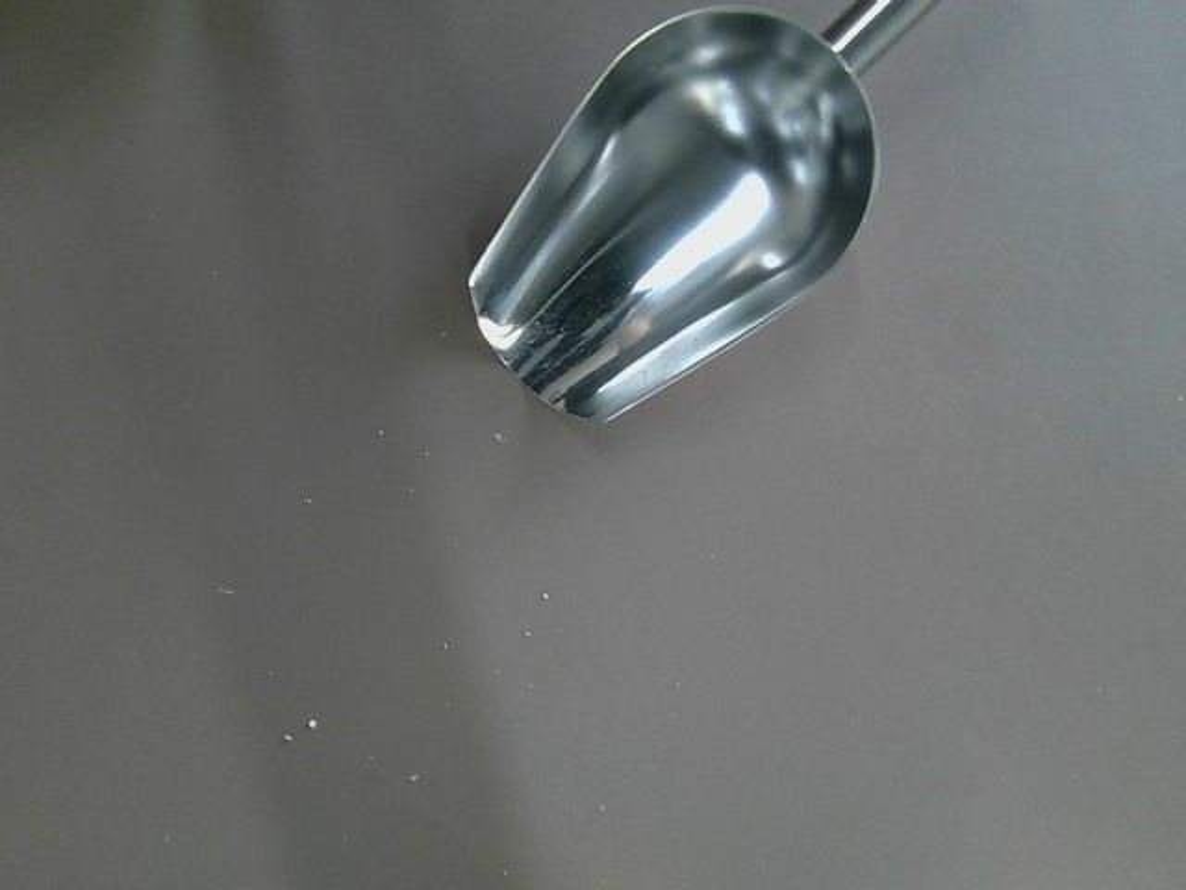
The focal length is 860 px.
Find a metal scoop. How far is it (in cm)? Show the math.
Location: (686, 206)
Opposite edges: (588, 95), (830, 266)
Size in pixels = sqrt((830 - 588)^2 + (266 - 95)^2) = 296 px
Physical size ≈ 9.6 cm
Depth = focal length * physical size / size in pixels = 860 * 9.6 / 296 = 27.9 cm
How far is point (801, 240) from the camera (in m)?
0.285
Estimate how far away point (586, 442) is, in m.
0.318
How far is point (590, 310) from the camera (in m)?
0.298
